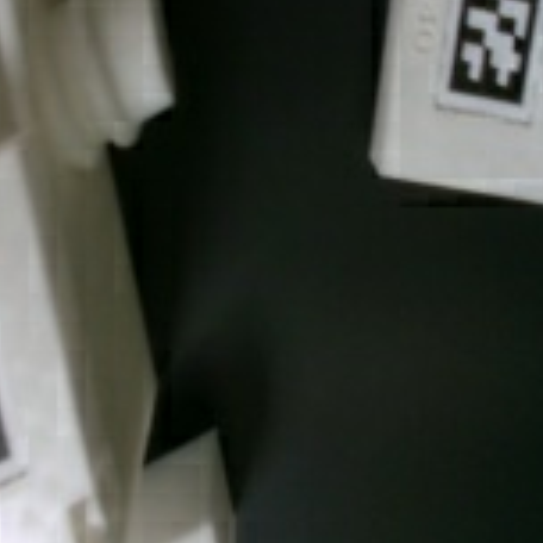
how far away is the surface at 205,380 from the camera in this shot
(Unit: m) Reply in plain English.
The z-distance from the camera to the surface at 205,380 is 0.177 meters.
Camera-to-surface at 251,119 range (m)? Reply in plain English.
Relative to the camera, the surface at 251,119 sits at a depth of 0.162 meters.
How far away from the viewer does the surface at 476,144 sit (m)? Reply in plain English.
Along the camera's viewing axis, the surface at 476,144 is 0.154 meters out.
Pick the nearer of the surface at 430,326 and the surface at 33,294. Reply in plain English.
The surface at 430,326 and the surface at 33,294 differ in depth, and the closer of them is the surface at 33,294.
